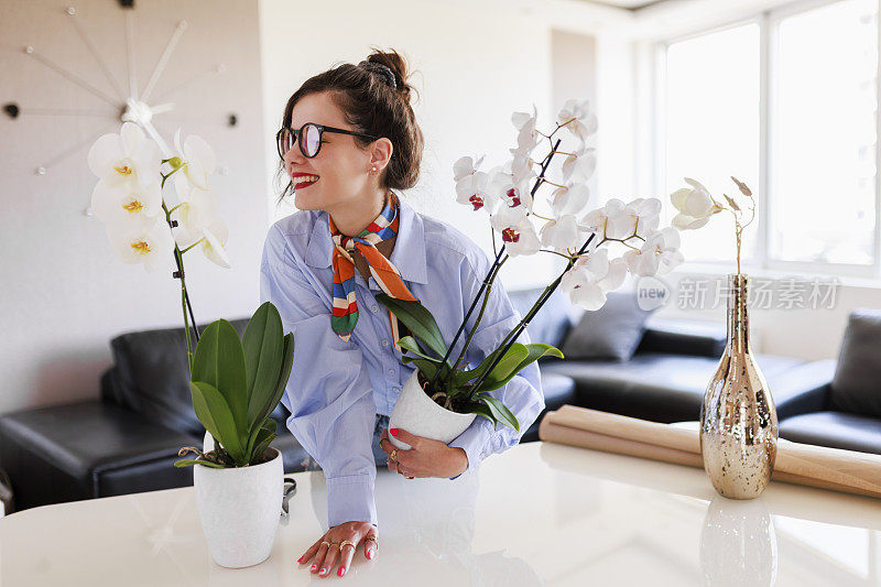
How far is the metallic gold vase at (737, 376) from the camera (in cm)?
115.7
